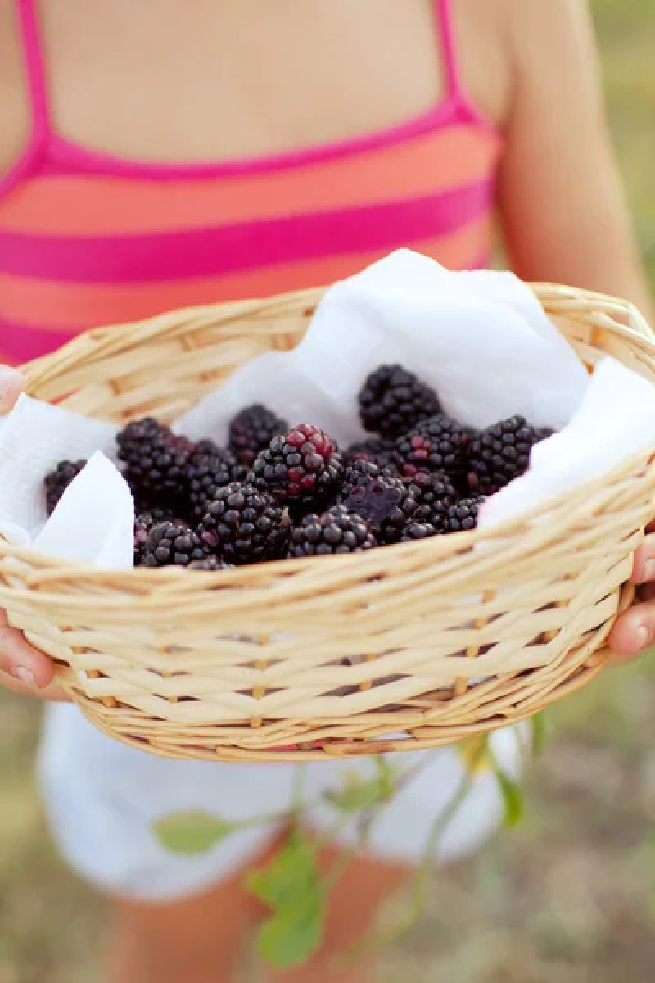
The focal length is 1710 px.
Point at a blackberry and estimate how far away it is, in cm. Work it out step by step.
Pixel: (154, 461)
Edge pixels: (136, 420), (177, 507)
Span in the image = sqrt((177 - 136)^2 + (507 - 420)^2) = 96 px
Real span: about 3.2 cm
Depth = focal length * real span / span in the image = 1710 * 3.2 / 96 = 57.0 cm
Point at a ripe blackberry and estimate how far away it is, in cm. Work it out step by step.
Pixel: (298, 466)
Edge pixels: (252, 477), (341, 457)
Span in the image = sqrt((341 - 252)^2 + (477 - 457)^2) = 91 px
Real span: about 2.8 cm
Depth = focal length * real span / span in the image = 1710 * 2.8 / 91 = 52.6 cm
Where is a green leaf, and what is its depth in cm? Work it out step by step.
Pixel: (290, 905)
Edge pixels: (287, 967), (295, 833)
Span in the image = sqrt((295 - 287)^2 + (967 - 833)^2) = 134 px
Real span: about 4.6 cm
Depth = focal length * real span / span in the image = 1710 * 4.6 / 134 = 58.7 cm
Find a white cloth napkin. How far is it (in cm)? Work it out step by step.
Pixel: (421, 338)
Edge pixels: (179, 423), (562, 338)
Span in the image = sqrt((562 - 179)^2 + (423 - 338)^2) = 392 px
Real span: about 13.4 cm
Depth = focal length * real span / span in the image = 1710 * 13.4 / 392 = 58.5 cm
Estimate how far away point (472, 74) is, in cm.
63.8
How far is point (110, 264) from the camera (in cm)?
62.6
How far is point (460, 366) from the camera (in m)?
0.588
